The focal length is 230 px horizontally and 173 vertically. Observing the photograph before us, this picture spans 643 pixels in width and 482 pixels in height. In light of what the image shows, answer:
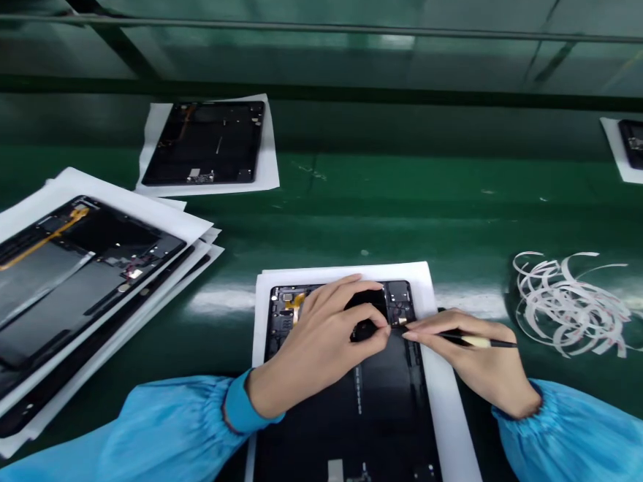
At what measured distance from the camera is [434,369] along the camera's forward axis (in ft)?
0.691

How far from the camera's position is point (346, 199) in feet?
1.080

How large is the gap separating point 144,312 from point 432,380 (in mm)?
316

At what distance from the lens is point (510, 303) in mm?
234

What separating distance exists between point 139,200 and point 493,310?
43.8 cm

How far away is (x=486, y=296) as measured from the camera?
0.779 ft

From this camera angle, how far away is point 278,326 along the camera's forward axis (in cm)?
25.5

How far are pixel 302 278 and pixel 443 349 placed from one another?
170 millimetres

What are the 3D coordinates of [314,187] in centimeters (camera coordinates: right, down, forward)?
(-0.7, -10.6, 35.1)

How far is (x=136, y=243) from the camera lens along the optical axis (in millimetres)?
283

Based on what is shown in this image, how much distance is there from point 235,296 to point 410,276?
0.205m

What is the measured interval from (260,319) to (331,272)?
0.322ft

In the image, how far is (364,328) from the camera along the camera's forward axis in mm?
237

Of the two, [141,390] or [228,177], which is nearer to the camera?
[141,390]

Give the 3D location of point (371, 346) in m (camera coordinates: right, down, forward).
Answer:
(0.048, 0.130, 0.208)

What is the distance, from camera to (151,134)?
443mm

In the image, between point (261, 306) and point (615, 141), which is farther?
point (615, 141)

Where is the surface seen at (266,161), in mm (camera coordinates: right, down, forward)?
(-82, -169, 387)

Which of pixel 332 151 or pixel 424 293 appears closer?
pixel 424 293

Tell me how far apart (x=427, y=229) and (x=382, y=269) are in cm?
9.9

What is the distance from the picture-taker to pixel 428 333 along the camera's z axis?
0.659ft
